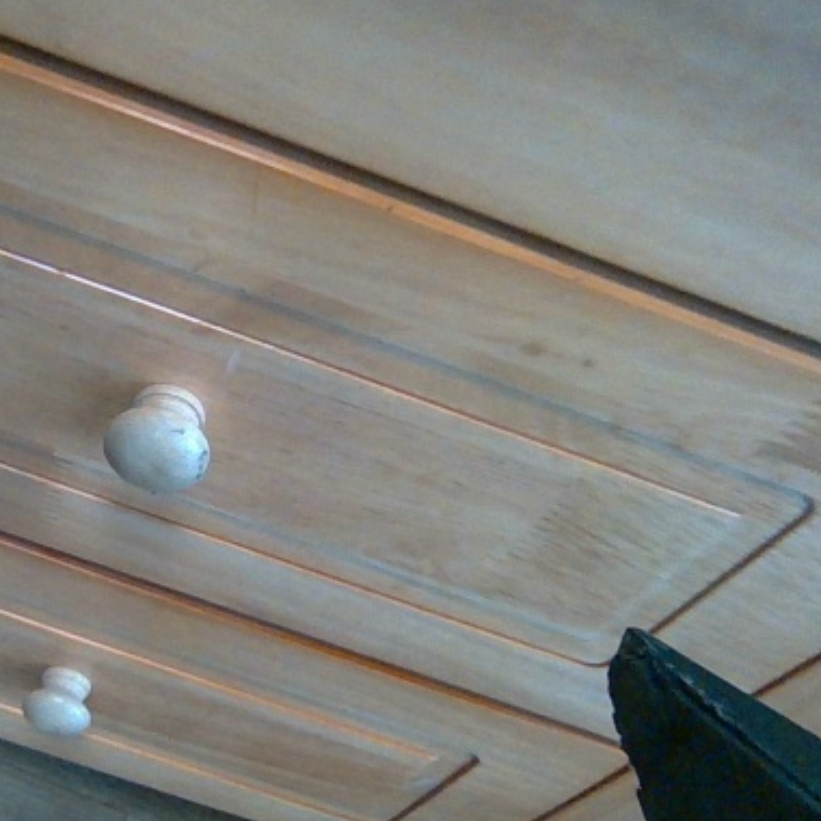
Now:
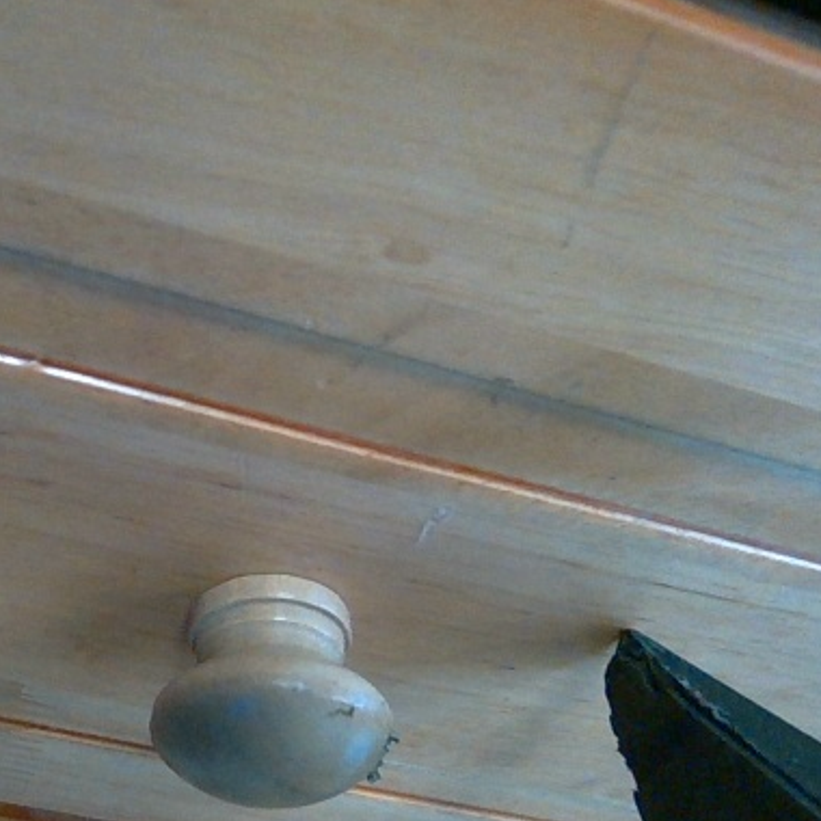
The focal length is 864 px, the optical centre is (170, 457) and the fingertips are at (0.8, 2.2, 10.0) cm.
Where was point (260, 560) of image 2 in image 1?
[161, 375]
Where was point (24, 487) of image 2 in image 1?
[59, 330]
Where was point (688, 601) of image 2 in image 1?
[356, 412]
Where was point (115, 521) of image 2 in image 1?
[97, 351]
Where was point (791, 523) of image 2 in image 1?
[386, 371]
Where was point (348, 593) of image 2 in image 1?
[200, 396]
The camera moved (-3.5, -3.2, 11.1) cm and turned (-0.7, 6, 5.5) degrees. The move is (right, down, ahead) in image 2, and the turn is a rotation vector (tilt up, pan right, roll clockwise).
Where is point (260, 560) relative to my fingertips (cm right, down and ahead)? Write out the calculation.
In image 1: (161, 375)
Lens distortion: small
With the camera's turn undone = (161, 375) rotated by (0.7, -6, -5.5) degrees = (62, 369)
Shift in x = 62 - 260 = -198 px
Pixels from centre = 62 - 170 = -108 px
Depth = (focal length × move right - pixels from centre × move ahead) / shift = (864 × (-3.5) - (-108) × 11.1) / (-198) = (-3024 - (-1198.8)) / (-198) = -1825.2 / (-198) = 9.2 cm
Right of the camera = (x - centre x) × depth / focal length = (260 - 170) × 9.2 / 864 = 1.0 cm
Down from the camera = (y - centre y) × depth / focal length = (560 - 457) × 9.2 / 864 = 1.1 cm
Offset = (right, down, depth) - fingertips = (1.0, 1.1, 9.2) - (0.8, 2.2, 10.0) = (0.2, -1.1, -0.8) cm
Would closing now pinch that exact spot? maybe
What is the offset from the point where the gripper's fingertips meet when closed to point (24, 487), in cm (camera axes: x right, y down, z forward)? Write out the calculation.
In image 1: (59, 330)
Lens distortion: small
With the camera's turn undone = (59, 330) rotated by (0.7, -6, -5.5) degrees = (-47, 332)
Shift in y = 332 - 487 = -155 px
Pixels from centre = 332 - 457 = -125 px
Depth = (focal length × move down - pixels from centre × move ahead) / shift = (864 × (-3.2) - (-125) × 11.1) / (-155) = (-2764.8 - (-1387.5)) / (-155) = -1377.3 / (-155) = 8.9 cm
Right of the camera = (x - centre x) × depth / focal length = (24 - 170) × 8.9 / 864 = -1.5 cm
Down from the camera = (y - centre y) × depth / focal length = (487 - 457) × 8.9 / 864 = 0.3 cm
Offset = (right, down, depth) - fingertips = (-1.5, 0.3, 8.9) - (0.8, 2.2, 10.0) = (-2.3, -1.9, -1.1) cm
Would closing now pinch that exact spot? no
